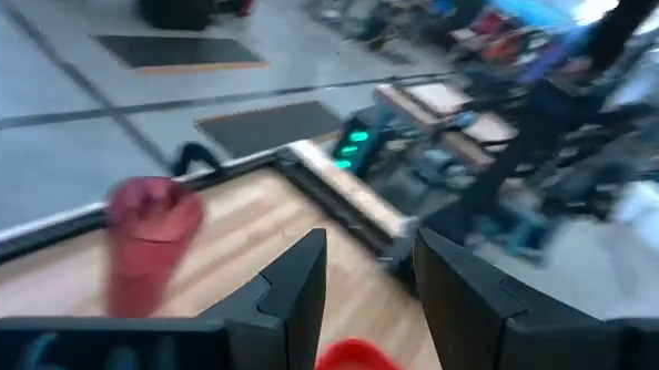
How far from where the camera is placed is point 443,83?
7.539 ft

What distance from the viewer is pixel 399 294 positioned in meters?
0.65

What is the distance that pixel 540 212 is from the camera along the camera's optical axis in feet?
6.00

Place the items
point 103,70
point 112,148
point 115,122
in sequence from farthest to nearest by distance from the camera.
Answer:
1. point 103,70
2. point 115,122
3. point 112,148

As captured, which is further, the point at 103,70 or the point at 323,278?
the point at 103,70

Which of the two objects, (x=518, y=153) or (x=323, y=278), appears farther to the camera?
(x=518, y=153)

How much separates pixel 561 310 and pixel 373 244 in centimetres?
65.3

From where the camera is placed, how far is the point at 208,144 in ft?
6.97

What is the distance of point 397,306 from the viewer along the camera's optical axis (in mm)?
628

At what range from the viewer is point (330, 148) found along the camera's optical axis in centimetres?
262.0

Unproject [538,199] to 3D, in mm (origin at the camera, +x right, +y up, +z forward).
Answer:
(1097, -79, 1835)

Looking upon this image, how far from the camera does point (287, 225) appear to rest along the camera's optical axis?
659 millimetres

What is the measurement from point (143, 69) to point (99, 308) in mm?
2435

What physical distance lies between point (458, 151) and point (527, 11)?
360.8 centimetres

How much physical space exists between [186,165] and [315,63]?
380.1cm

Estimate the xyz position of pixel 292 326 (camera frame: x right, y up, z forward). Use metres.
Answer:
(-0.006, -0.025, 0.063)

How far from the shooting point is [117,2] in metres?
3.06

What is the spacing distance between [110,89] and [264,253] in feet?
6.68

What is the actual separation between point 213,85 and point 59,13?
110.3 centimetres

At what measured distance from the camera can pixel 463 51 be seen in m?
4.64

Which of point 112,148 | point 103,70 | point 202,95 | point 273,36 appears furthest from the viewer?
point 273,36

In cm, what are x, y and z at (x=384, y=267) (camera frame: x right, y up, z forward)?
(10.6, -15.9, 68.8)

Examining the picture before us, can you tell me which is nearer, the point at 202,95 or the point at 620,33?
the point at 620,33
